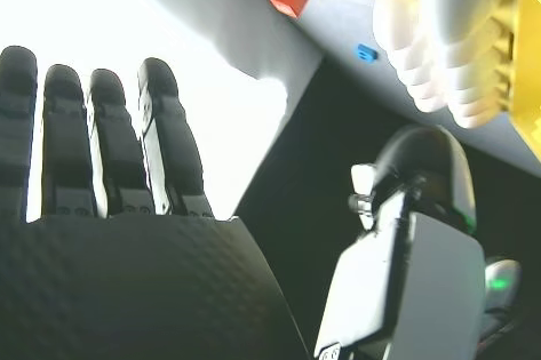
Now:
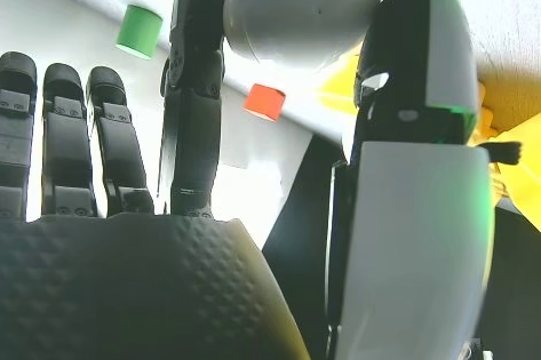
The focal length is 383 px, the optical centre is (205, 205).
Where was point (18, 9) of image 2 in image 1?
out of view
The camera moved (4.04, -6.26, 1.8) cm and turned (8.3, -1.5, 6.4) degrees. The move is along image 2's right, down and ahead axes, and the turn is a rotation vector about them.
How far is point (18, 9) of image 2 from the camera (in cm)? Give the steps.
Match in image 1: out of view, so can't triangulate
Depth ≈ 37.4 cm
